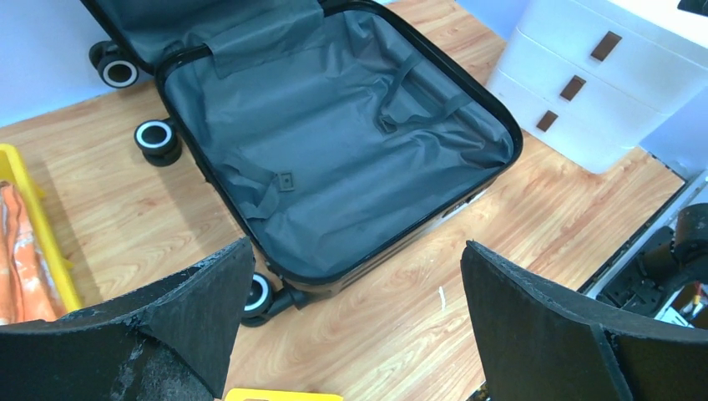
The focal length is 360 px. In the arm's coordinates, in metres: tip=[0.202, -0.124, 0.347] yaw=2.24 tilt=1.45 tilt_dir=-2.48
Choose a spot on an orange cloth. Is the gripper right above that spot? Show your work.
Orange cloth: pixel (30, 302)
Going straight down, the gripper lands at: (330, 365)
Gap right in the image ≈ -0.301 m
Gap up in the image ≈ 0.037 m
Image right, in the arm's axes = (cos(yaw), sin(yaw)) = (cos(2.24), sin(2.24)) = (-0.620, 0.784)
Image up, in the arm's axes = (-sin(yaw), cos(yaw)) = (-0.784, -0.620)
Move = gap right × image right + gap up × image up = -0.301 × (-0.620, 0.784) + 0.037 × (-0.784, -0.620) = (0.158, -0.259) m
New position = tip + move = (0.202, -0.124) + (0.158, -0.259) = (0.360, -0.383) m
Distance to move = √(0.158² + (-0.259)²) = 0.303 m
Lined up (within 0.02 m)? 0.303 ≥ 0.02, so no
